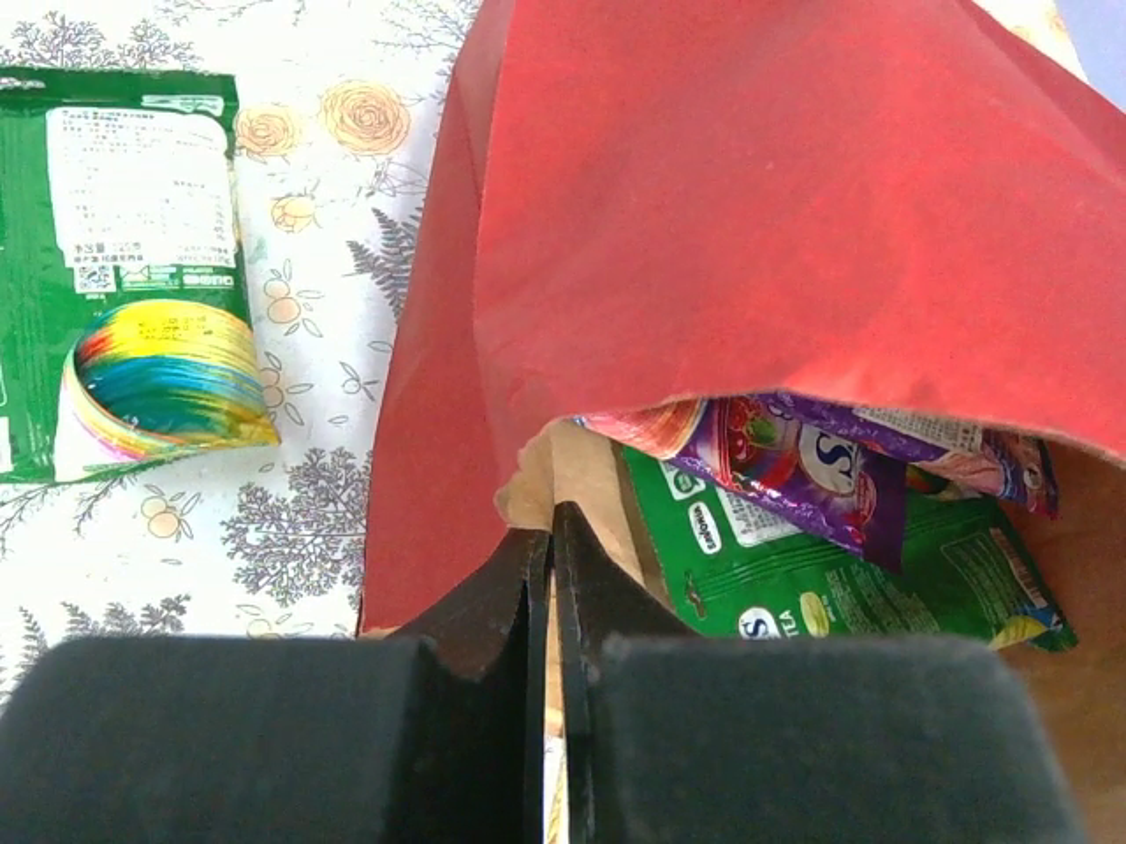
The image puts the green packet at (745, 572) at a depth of 272 mm.
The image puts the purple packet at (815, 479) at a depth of 268 mm.
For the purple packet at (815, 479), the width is 39 mm.
